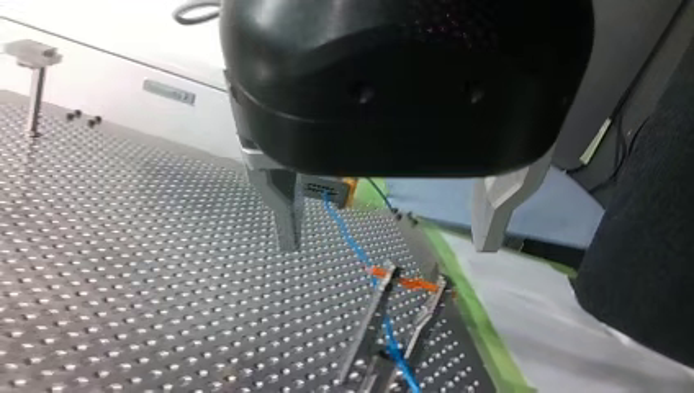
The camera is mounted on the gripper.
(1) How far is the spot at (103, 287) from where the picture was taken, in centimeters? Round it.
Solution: 40 cm.
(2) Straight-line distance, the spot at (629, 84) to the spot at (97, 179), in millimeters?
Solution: 1223 mm.
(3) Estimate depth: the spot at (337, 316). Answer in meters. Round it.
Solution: 0.48 m.
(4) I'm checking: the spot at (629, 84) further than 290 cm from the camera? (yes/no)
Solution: No.
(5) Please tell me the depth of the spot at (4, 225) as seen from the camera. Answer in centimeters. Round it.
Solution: 43 cm.
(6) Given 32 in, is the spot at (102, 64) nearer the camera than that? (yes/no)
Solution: No.
